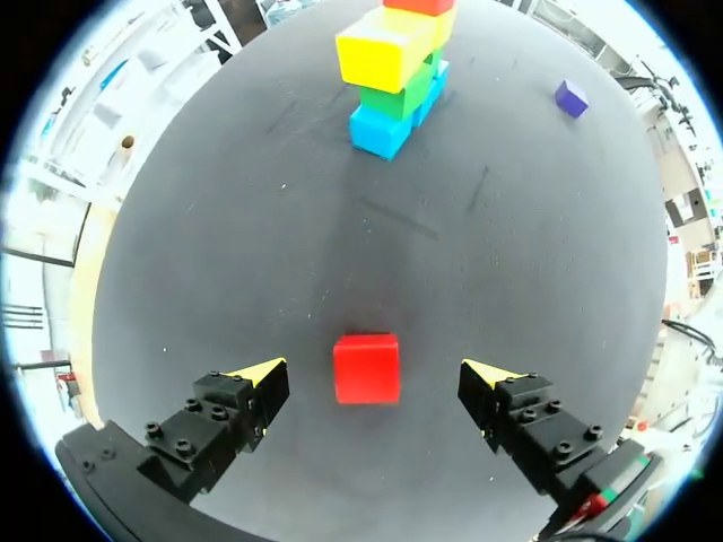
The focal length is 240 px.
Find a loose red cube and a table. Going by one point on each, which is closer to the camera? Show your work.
Loose red cube: at (366, 367), depth: about 10.5 cm
Table: at (225, 248), depth: about 14.4 cm
Comparison: 10.5 < 14.4
Closer to the camera: loose red cube
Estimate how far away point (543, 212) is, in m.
0.14
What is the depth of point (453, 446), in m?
0.12
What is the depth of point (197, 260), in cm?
14.4
